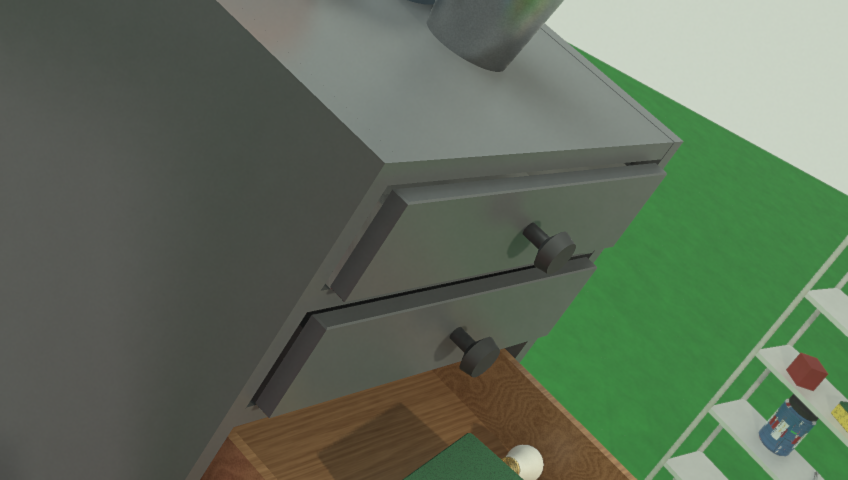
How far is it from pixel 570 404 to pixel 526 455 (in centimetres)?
231.7

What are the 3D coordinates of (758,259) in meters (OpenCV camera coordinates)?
(1.152, 0.067, 4.827)

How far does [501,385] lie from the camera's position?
1028mm

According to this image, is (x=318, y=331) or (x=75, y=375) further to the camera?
(x=75, y=375)

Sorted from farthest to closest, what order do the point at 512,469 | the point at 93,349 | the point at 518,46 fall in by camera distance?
1. the point at 512,469
2. the point at 518,46
3. the point at 93,349

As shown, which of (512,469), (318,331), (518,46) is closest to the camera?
(318,331)

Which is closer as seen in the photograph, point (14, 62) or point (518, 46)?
point (14, 62)

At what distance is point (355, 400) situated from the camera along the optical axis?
974mm

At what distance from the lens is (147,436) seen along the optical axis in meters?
0.778

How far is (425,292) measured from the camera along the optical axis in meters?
0.819

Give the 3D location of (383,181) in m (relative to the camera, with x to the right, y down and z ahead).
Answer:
(-0.020, -0.029, 0.684)

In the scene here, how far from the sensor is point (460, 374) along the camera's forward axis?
1.047m

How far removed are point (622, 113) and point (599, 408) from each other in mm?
2457

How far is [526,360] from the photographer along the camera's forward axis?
3.334 m

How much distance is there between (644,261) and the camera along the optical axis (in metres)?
4.247

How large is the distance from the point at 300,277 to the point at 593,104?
300 mm

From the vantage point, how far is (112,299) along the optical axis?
0.784m

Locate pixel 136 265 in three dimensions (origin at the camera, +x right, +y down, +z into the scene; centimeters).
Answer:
(-15.8, 1.4, 77.1)

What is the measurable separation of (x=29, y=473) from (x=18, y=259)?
0.128m

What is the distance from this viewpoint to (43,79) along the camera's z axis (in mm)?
799

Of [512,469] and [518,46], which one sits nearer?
[518,46]

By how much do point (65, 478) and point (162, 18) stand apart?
27.6 cm

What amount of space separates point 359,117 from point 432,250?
0.308ft
